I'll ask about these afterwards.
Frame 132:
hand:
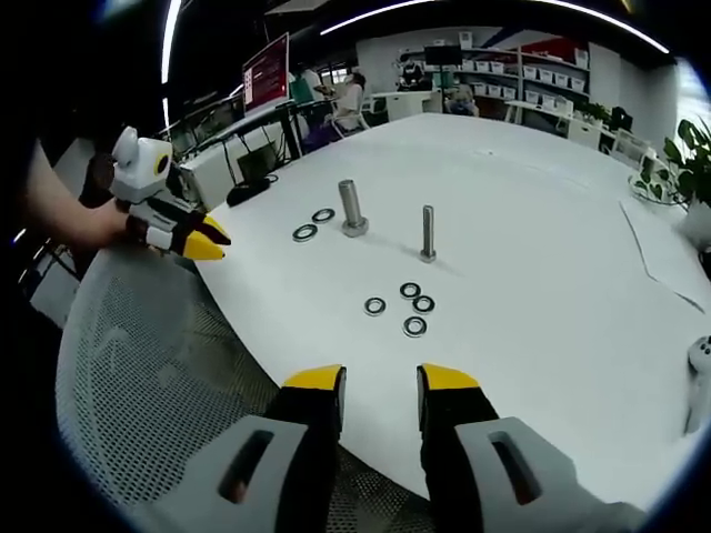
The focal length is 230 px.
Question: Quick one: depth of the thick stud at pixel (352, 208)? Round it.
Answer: about 27 cm

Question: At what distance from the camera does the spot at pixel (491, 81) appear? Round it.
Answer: about 328 cm

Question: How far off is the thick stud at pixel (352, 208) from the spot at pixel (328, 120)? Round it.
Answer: about 241 cm

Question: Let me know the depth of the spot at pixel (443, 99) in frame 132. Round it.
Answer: about 311 cm

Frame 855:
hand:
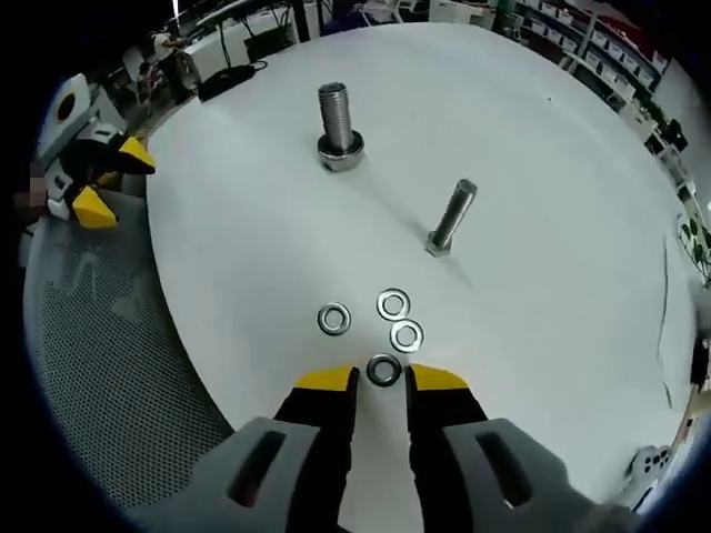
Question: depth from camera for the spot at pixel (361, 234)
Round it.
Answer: about 15 cm

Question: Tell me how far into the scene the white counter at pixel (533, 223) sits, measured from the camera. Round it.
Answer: about 16 cm

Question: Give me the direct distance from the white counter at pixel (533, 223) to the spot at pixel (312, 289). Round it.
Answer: about 18 cm

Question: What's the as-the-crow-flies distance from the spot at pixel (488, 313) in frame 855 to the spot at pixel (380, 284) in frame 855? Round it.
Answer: about 7 cm

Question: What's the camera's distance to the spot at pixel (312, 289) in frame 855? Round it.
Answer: about 14 cm

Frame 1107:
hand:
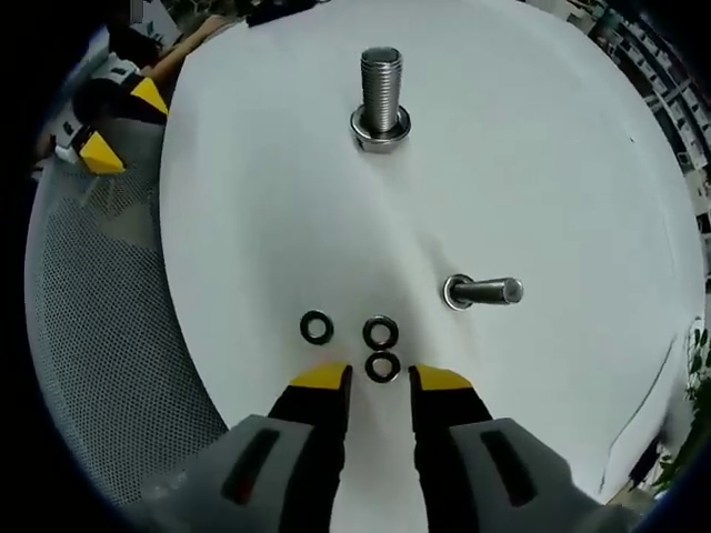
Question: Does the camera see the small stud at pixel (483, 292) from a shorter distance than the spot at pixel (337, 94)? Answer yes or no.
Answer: yes

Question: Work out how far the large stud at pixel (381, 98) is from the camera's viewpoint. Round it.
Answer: about 10 cm

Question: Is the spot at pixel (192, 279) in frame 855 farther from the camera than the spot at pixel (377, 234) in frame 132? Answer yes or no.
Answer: no

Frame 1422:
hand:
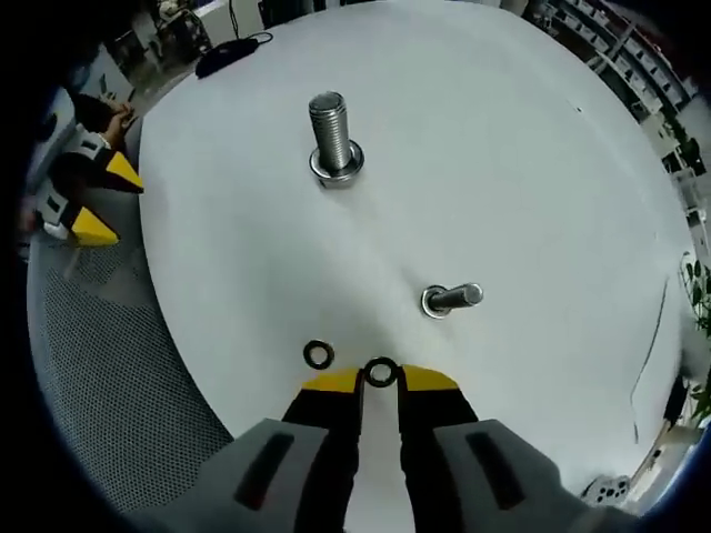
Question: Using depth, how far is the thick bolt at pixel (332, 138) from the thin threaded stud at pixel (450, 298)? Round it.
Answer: about 11 cm

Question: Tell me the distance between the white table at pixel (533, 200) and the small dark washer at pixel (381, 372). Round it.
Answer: about 18 cm

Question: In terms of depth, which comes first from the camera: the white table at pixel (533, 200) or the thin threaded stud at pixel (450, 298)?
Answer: the thin threaded stud

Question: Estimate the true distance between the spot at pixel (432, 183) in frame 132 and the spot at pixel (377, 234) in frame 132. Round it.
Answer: about 16 cm

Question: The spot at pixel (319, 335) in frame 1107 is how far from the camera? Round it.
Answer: about 13 cm

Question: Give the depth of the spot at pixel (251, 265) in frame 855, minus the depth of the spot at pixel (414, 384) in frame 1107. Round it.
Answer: 6 cm

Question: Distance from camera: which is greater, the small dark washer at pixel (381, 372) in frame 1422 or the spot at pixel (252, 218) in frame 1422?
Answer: the spot at pixel (252, 218) in frame 1422

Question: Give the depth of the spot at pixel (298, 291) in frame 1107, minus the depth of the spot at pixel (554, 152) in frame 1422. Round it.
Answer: -5 cm

